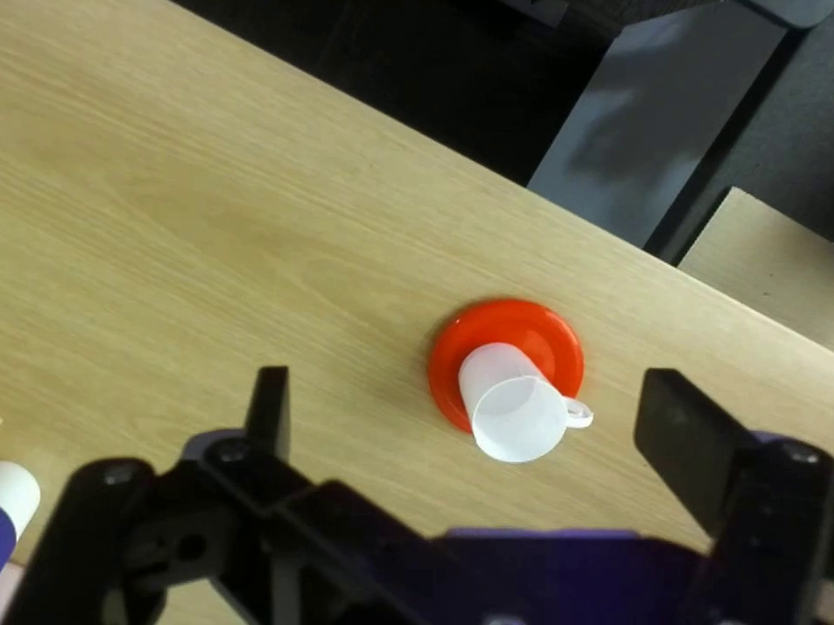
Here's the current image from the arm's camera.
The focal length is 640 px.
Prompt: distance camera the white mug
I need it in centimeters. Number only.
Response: 48.9

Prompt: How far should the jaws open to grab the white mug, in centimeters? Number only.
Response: 9.7

